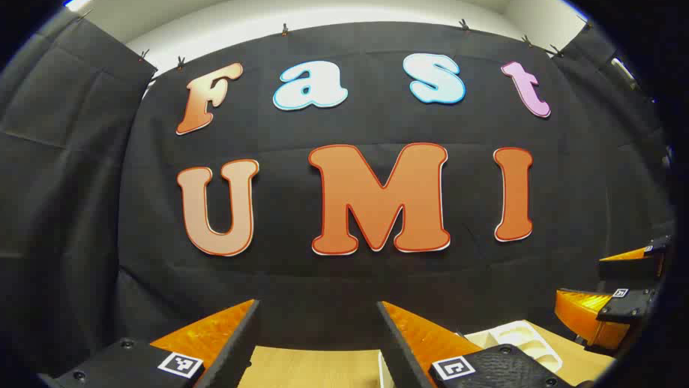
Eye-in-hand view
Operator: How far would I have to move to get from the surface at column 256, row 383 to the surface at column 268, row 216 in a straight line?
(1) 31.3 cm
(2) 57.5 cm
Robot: (2) 57.5 cm
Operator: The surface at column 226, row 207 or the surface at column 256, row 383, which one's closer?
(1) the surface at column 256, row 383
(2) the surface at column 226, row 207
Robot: (1) the surface at column 256, row 383
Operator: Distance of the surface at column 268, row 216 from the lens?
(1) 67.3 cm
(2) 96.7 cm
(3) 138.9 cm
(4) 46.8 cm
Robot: (1) 67.3 cm
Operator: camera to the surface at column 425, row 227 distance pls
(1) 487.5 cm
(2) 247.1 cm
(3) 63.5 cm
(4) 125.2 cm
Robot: (3) 63.5 cm
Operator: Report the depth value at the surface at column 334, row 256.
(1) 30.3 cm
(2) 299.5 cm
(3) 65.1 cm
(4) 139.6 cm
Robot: (3) 65.1 cm
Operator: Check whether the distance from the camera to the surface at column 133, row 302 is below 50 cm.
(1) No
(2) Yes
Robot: (1) No
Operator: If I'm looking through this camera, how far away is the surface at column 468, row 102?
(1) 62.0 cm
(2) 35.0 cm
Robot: (1) 62.0 cm
